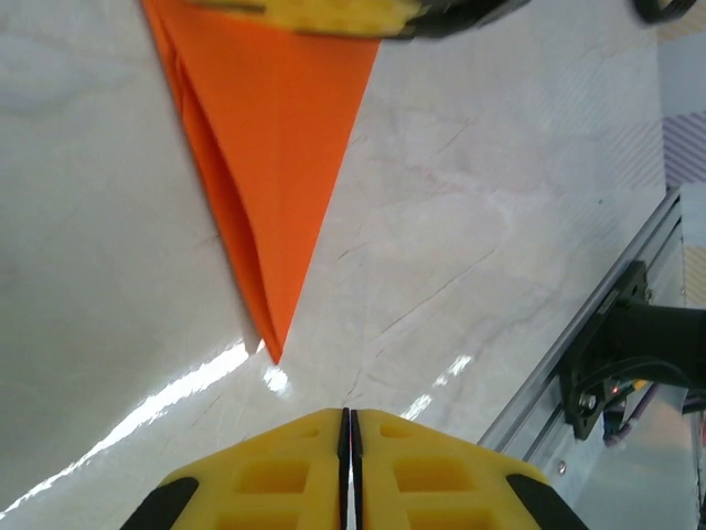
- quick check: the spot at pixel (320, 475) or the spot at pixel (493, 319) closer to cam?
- the spot at pixel (320, 475)
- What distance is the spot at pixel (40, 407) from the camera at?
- about 10.0 centimetres
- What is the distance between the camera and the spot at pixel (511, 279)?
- about 25.6 centimetres
